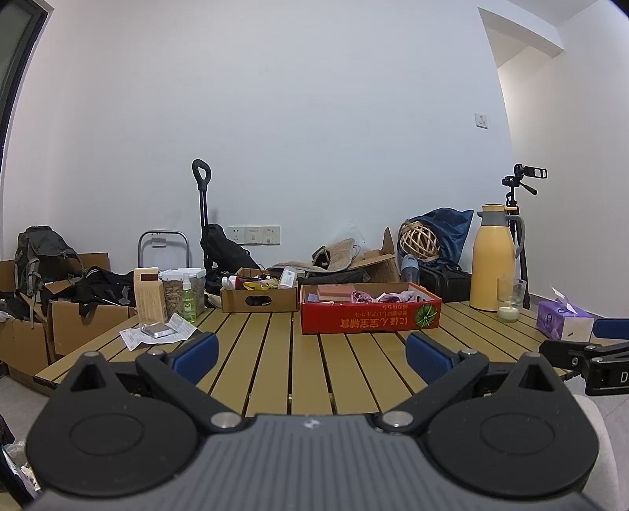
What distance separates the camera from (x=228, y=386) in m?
0.400

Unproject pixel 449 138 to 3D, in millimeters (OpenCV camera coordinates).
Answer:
(735, -673, 1364)

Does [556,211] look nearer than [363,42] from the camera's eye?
No

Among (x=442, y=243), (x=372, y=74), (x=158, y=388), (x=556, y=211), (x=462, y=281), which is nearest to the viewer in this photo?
(x=158, y=388)

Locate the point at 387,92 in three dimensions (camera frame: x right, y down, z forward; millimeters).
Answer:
(392, -896, 1327)

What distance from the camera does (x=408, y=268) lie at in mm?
1029

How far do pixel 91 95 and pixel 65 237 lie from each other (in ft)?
2.950

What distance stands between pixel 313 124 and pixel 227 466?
1473 millimetres

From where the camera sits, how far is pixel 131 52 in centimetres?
119.3

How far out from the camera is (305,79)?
130.0 cm

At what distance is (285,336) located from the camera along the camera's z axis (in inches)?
24.41

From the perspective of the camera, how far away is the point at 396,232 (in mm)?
1397

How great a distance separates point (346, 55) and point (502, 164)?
1081mm

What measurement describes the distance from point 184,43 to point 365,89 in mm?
1085

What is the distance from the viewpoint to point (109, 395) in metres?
0.057

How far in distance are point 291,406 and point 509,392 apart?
1.135 feet

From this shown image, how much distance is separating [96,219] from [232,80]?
1062 mm

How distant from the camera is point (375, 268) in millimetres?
1031

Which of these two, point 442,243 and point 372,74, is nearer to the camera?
point 442,243

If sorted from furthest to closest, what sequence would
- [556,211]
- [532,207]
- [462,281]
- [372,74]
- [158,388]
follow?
[532,207] → [556,211] → [372,74] → [462,281] → [158,388]

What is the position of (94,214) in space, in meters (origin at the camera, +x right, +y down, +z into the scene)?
(-1.226, -0.268, 1.295)

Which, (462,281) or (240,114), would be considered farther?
(240,114)

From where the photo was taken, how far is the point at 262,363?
488 millimetres
